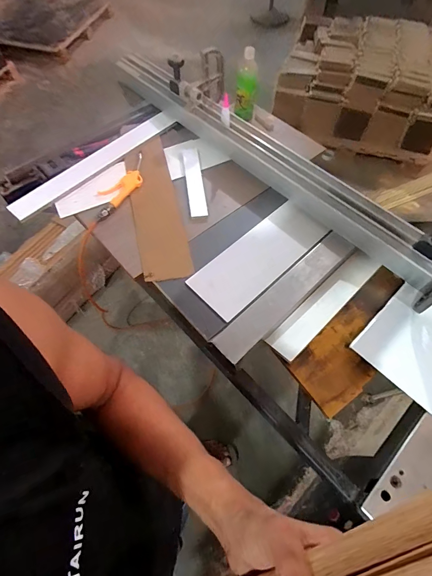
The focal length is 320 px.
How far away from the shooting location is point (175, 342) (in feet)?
4.93

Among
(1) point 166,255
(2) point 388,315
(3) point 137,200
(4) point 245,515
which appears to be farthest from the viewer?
(3) point 137,200

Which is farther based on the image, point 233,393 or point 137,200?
point 233,393

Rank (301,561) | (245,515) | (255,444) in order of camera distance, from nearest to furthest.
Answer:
(301,561)
(245,515)
(255,444)

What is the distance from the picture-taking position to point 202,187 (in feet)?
3.05

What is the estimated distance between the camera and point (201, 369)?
4.777ft

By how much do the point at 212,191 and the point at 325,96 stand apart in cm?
152.4

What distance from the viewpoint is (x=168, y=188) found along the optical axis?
0.92 metres

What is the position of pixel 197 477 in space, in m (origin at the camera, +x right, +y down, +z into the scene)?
(-0.018, 0.185, 0.308)

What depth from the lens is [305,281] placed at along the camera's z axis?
0.74 metres

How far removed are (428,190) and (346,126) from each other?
67.5cm

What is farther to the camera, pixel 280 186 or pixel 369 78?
pixel 369 78

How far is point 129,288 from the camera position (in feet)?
5.46

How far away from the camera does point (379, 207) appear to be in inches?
29.63

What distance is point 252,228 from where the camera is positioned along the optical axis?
2.761 feet

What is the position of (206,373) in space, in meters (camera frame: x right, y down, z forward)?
(-0.043, 0.396, 1.452)

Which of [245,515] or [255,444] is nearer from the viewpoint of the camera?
[245,515]

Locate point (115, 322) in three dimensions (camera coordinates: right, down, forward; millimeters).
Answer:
(-505, 176, 1584)

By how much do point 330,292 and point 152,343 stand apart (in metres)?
0.99

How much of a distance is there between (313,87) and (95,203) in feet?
5.65

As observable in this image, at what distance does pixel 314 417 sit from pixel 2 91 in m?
2.75

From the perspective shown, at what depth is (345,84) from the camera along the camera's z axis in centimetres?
189.9

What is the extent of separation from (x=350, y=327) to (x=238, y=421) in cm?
86.3
